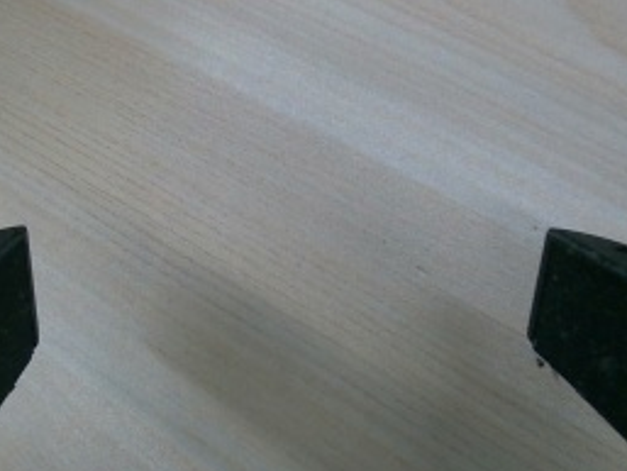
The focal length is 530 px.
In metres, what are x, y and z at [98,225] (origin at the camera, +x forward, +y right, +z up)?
(0.129, -0.055, 0.002)

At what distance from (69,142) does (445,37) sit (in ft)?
0.34

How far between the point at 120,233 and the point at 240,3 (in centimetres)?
7.1

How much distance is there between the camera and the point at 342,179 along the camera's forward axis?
0.13m

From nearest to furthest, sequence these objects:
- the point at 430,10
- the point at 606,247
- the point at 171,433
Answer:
the point at 606,247, the point at 171,433, the point at 430,10

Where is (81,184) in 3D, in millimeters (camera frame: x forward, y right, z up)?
(132, -61, 13)

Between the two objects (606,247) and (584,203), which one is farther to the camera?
(584,203)

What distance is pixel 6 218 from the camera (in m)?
0.13

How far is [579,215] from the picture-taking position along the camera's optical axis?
0.13 m

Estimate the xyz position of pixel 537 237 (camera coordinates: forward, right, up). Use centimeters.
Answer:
(12.9, 5.0, 0.0)

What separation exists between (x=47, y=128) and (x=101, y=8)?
3.9cm

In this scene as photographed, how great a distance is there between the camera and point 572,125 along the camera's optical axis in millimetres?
134

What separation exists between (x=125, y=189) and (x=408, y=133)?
0.07m

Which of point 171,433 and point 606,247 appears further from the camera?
point 171,433

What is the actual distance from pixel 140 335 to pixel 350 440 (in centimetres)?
5.3

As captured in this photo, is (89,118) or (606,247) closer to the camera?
(606,247)

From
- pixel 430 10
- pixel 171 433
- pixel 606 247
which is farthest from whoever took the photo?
pixel 430 10

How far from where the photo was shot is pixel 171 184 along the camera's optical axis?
5.18 inches

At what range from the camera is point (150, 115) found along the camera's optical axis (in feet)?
0.45

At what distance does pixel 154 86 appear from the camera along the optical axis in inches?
5.40

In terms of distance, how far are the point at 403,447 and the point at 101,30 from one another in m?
0.13

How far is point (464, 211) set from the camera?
130 mm

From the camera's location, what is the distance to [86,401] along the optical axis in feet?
0.40
